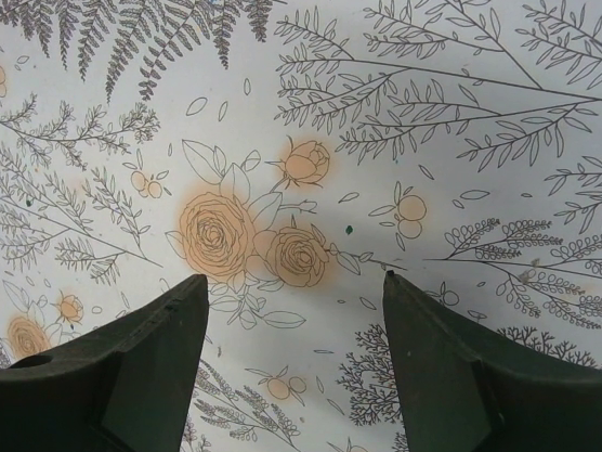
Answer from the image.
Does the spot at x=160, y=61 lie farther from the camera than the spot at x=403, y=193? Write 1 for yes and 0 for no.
1
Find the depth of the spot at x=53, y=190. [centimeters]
22.9
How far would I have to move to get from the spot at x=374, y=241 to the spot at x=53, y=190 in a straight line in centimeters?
17.7
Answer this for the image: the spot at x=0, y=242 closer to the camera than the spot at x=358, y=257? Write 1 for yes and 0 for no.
0
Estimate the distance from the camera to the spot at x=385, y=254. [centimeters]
16.5
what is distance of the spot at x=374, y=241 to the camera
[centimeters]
16.6
